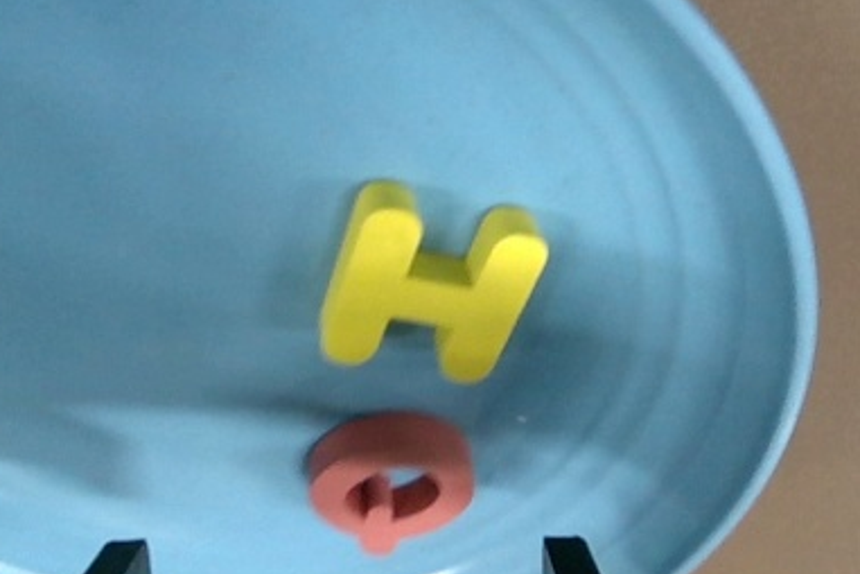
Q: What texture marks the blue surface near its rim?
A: faint curved ridges
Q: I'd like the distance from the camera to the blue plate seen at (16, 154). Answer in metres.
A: Approximately 0.13 metres.
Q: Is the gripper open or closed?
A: open
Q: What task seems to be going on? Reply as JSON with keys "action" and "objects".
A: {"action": "picking up or placing", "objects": "toy letters"}
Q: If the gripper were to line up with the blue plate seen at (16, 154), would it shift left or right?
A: Left for the blue plate seen at (16, 154).
